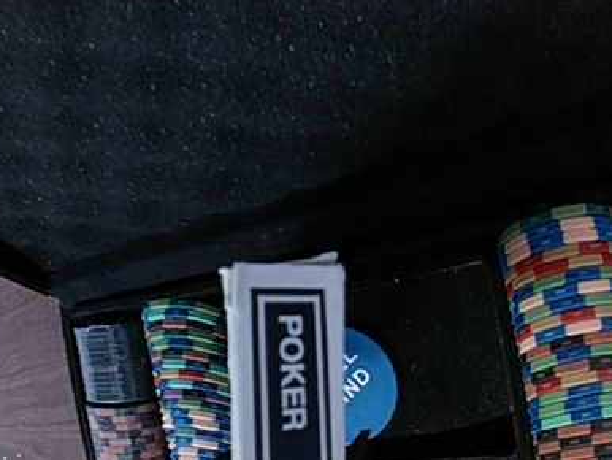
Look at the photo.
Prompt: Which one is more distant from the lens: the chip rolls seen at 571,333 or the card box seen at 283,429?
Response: the chip rolls

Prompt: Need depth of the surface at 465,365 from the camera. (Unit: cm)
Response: The surface at 465,365 sits about 18.4 cm away.

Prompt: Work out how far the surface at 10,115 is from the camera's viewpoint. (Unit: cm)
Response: It's roughly 14.2 cm from the lens.

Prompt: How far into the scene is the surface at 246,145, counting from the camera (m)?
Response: The camera is 0.163 m from the surface at 246,145.

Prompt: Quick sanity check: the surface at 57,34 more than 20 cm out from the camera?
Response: nope

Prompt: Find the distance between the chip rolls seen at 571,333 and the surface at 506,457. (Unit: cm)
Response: Looks like 5.3 cm.

